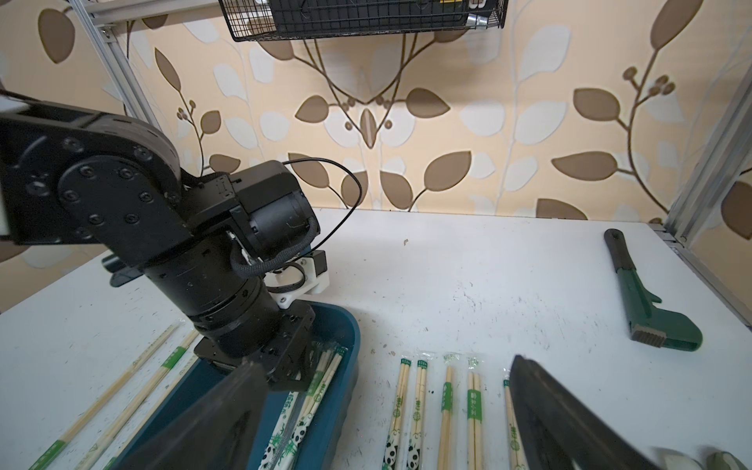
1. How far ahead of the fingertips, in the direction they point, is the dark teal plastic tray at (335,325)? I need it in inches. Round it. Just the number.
7
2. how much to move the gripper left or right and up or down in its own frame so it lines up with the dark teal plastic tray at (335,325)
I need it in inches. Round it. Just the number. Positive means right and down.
[-2, 6]
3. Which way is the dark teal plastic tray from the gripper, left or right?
left
